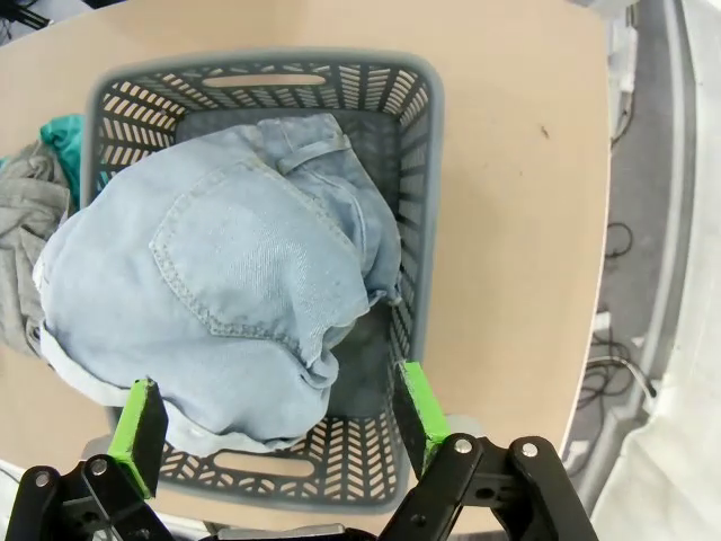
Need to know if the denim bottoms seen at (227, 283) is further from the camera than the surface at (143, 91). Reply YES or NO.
NO
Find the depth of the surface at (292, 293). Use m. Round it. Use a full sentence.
The estimated depth of the surface at (292, 293) from the camera is 0.20 m.
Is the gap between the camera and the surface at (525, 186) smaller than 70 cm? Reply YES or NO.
YES
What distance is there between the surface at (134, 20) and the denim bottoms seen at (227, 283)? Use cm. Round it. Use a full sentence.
Measured in 3D, the distance from the surface at (134, 20) to the denim bottoms seen at (227, 283) is 31 cm.
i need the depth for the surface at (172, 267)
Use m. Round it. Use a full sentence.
From the viewpoint of this photo, the surface at (172, 267) is 0.20 m away.
